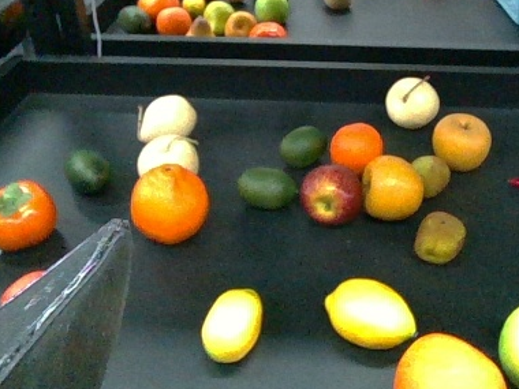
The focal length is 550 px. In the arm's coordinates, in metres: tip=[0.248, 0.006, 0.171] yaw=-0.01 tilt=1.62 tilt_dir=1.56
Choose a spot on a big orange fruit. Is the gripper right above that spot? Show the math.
Big orange fruit: pixel (452, 386)
Going straight down, the gripper lands: below the image
Gap right in the image ~ 0.105 m
Gap up in the image ~ 0.217 m
Image right, in the arm's axes = (cos(yaw), sin(yaw)) = (cos(-0.01), sin(-0.01)) = (1.000, -0.010)
Image up, in the arm's axes = (-sin(yaw), cos(yaw)) = (0.010, 1.000)
Move = gap right * image right + gap up * image up = 0.105 * (1.000, -0.010) + 0.217 * (0.010, 1.000) = (0.107, 0.216) m
Target = tip + move = (0.248, 0.006) + (0.107, 0.216) = (0.355, 0.222) m
Length of the move = sqrt(0.107**2 + 0.216**2) = 0.241 m
Lined up (within 0.02 m)? 0.241 >= 0.02, so no
